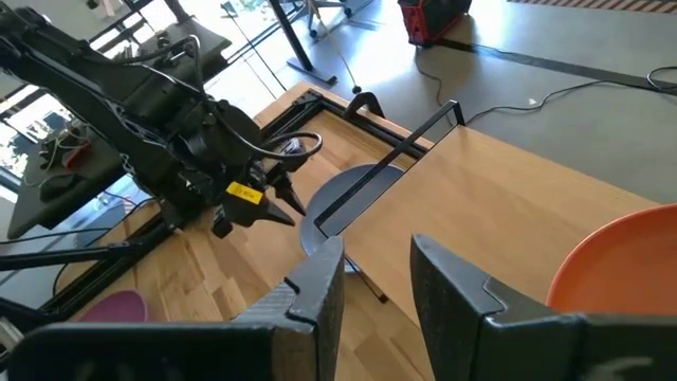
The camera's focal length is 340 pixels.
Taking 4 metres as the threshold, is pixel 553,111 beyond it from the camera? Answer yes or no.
no
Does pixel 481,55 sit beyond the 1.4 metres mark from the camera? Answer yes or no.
yes
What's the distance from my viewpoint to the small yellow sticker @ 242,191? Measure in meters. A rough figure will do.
0.4
